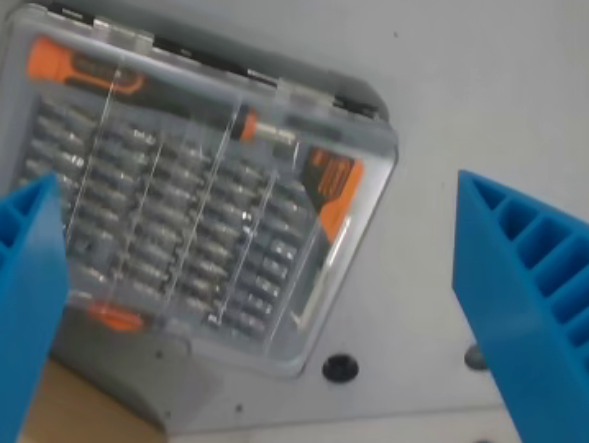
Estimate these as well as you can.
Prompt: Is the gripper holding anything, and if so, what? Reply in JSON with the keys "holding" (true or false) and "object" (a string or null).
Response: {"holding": false, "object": null}

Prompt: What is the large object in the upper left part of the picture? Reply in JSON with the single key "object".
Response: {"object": "clear plastic case of screwdriver bits"}

Prompt: Estimate how far from the lens the grey metal bench near (496, 2) is. Report lengths in cm. Digits only.
Response: 41.7

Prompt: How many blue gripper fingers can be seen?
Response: There are two blue gripper fingers.

Prompt: Less than 72 centimetres between the lens and the point at (248, 84)?
Response: Yes

